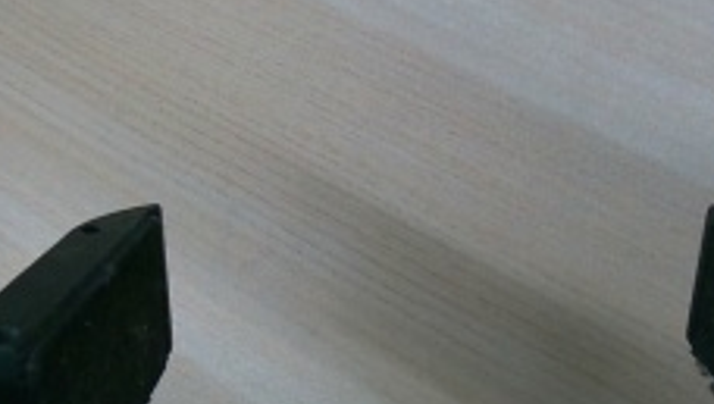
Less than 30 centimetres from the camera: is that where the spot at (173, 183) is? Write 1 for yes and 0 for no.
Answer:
1
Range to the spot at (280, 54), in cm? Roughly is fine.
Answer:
15 centimetres
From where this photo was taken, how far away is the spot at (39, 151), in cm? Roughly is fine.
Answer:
16 centimetres
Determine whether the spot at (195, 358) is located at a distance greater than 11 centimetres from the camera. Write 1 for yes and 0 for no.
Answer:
1
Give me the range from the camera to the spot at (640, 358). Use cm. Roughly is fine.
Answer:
13 centimetres
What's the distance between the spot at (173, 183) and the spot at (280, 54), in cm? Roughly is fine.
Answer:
4 centimetres
